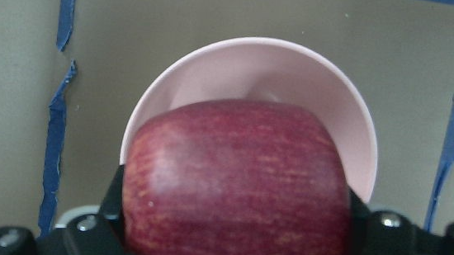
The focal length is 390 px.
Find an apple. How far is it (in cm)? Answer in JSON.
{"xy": [236, 194], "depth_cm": 11.6}
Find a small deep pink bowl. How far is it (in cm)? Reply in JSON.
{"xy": [253, 67], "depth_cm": 21.5}
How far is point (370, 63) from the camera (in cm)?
23.5
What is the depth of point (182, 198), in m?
0.116
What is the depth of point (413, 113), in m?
0.241
